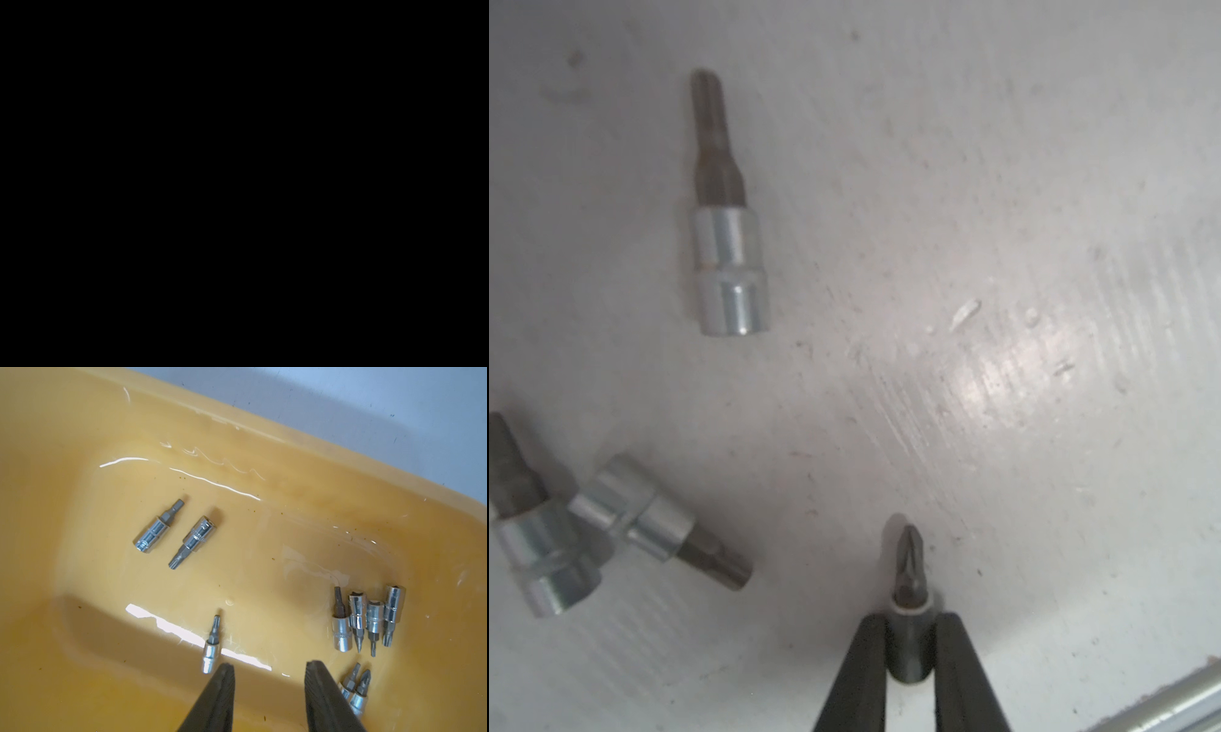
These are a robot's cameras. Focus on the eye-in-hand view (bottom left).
Query: If you want to line up with the storage box at column 27, row 440, is it a left or a right move?
Result: In this image, the storage box at column 27, row 440 sits on the gripper's left.
Query: In the tool frame, what's the up-or-down component of the offset to the storage box at column 27, row 440 from the tool axis?
Result: On the wrist cam picture, the storage box at column 27, row 440 is away from where the fingers aim, vertically, by 3.2 in up.
Query: The storage box at column 27, row 440 — how far ahead of the fingertips along the approach axis?
Result: In the pointing direction, the distance still to close between the jaws and the storage box at column 27, row 440 is 2.1 in.
